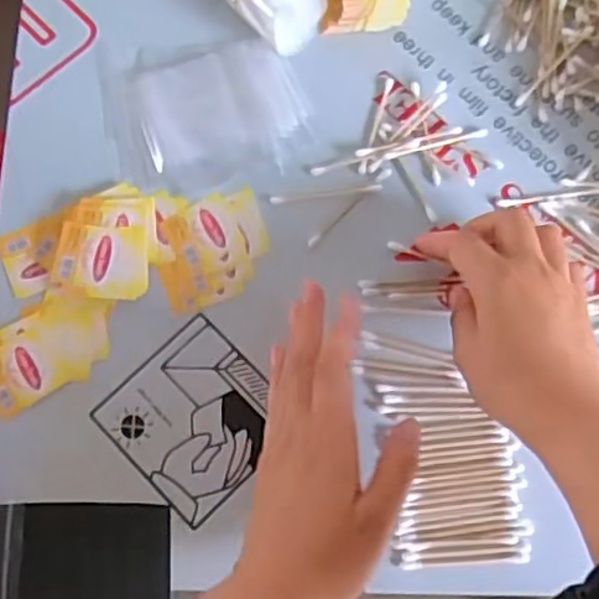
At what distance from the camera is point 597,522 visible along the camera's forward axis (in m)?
0.32

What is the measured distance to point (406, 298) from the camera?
46.6cm

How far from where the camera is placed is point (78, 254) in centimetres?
46.2

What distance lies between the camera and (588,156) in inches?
19.41

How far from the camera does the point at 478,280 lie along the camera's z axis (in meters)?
0.40

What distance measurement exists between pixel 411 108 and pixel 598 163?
0.13 metres

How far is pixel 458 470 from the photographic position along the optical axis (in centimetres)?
44.2

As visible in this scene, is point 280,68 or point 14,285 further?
point 280,68

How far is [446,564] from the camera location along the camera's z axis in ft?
1.41

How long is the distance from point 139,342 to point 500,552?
24.2 centimetres

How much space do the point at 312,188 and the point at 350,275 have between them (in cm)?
6.3

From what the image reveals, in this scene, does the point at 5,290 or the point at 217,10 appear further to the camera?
the point at 217,10

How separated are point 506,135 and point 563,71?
5.9 centimetres

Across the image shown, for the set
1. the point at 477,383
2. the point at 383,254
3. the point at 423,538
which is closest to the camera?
the point at 477,383

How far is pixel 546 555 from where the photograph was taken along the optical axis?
1.406 ft

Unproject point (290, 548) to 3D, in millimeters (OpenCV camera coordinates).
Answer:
(-4, 119, 363)

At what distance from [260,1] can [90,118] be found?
13.6cm

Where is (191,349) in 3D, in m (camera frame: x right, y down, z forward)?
(-0.066, 0.030, 0.460)

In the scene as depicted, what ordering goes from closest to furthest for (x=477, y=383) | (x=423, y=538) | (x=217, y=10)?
1. (x=477, y=383)
2. (x=423, y=538)
3. (x=217, y=10)

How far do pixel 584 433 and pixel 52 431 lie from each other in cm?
29.2

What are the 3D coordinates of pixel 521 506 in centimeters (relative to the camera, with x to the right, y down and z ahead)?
(12.7, 11.8, 43.6)

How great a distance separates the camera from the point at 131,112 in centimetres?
49.8
